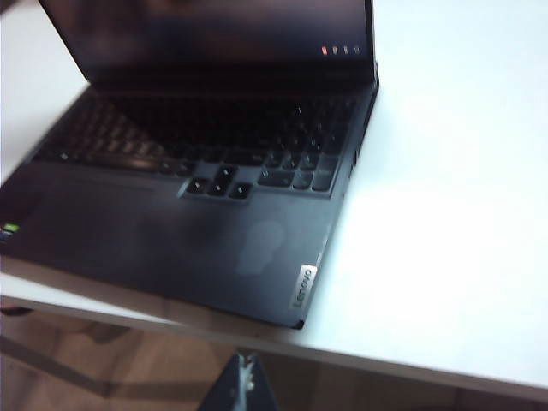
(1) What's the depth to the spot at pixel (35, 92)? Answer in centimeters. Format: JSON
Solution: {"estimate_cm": 57}
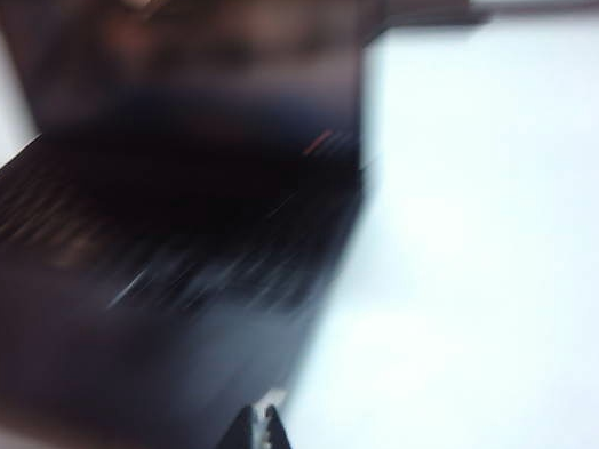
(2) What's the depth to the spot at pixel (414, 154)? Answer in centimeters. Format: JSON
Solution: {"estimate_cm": 48}
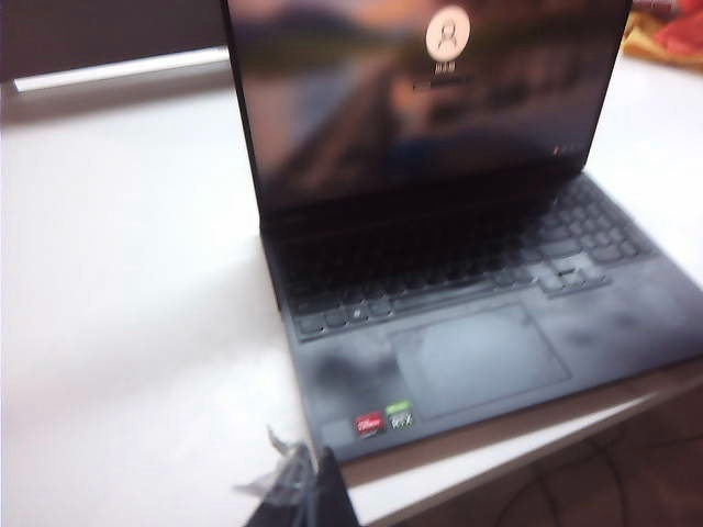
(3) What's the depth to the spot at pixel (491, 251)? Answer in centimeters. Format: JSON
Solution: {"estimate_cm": 47}
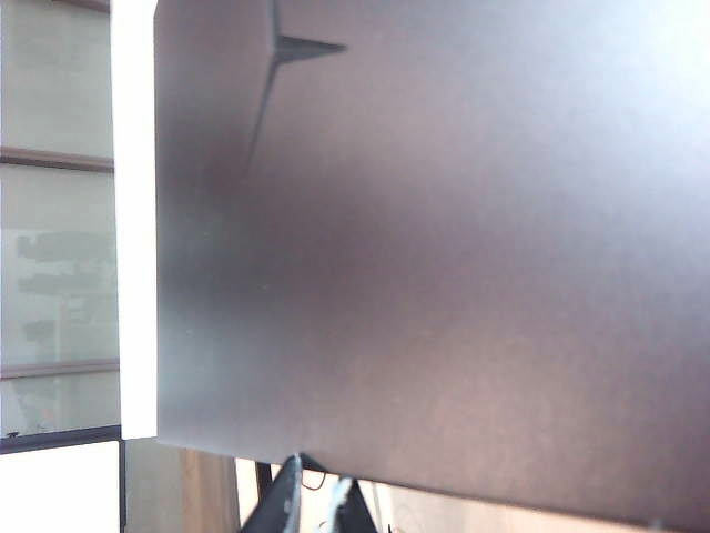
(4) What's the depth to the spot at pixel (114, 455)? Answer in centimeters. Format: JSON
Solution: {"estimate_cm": 108}
